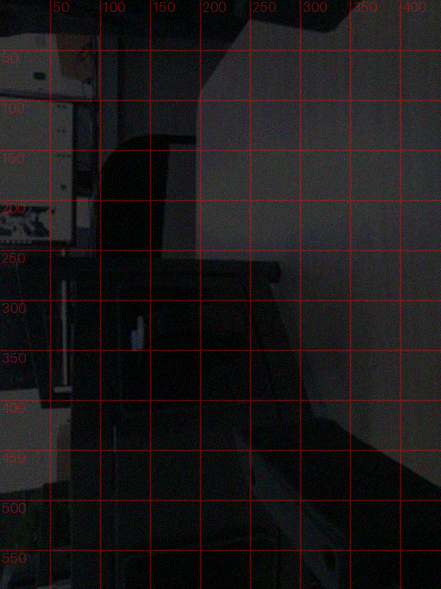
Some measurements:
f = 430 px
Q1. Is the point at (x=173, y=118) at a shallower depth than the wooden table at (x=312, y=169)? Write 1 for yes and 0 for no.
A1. 0

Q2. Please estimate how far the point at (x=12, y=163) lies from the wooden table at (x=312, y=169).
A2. 1764 millimetres

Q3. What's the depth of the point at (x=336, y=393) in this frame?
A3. 224 millimetres

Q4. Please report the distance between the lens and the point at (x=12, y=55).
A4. 3266 millimetres

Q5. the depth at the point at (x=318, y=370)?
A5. 244 millimetres

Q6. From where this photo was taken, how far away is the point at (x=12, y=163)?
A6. 1694 millimetres

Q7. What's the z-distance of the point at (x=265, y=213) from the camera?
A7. 318 millimetres

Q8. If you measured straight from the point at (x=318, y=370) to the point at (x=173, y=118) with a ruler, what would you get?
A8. 1551 millimetres

